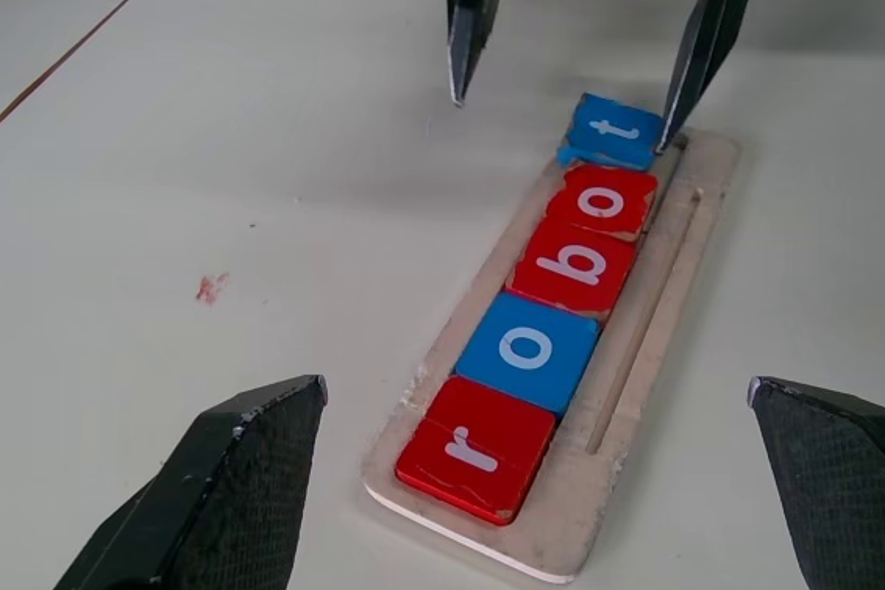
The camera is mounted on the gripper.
**Question:** Do you know how wide the blue block located at column 528, row 350 is?
**Answer:** 0.031 m

**Question:** closest to cam between the blue block located at column 528, row 350 and the long pale wooden tray located at column 548, row 540?
**Answer:** the long pale wooden tray

